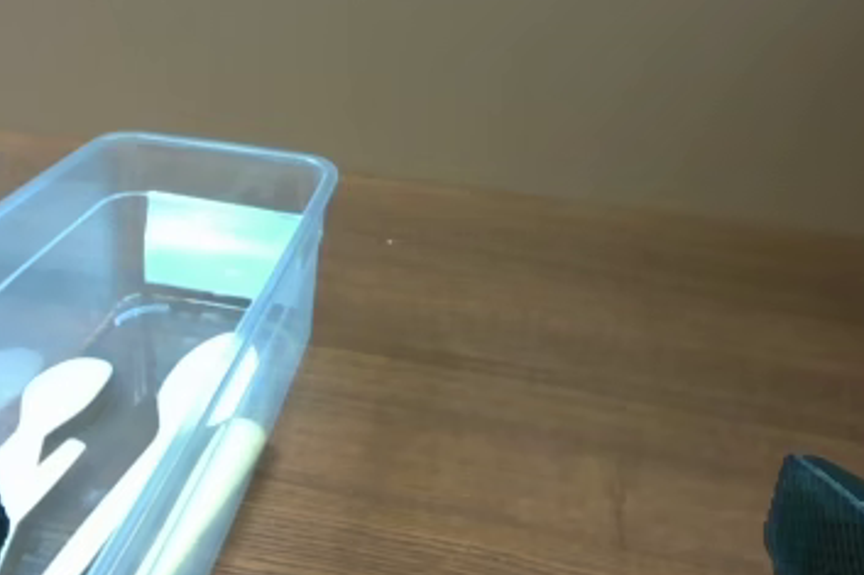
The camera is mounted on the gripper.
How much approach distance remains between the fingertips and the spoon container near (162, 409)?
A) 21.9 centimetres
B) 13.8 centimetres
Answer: A
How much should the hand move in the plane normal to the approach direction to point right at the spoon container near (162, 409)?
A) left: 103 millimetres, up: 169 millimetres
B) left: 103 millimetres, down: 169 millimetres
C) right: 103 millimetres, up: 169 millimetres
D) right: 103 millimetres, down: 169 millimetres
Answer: B
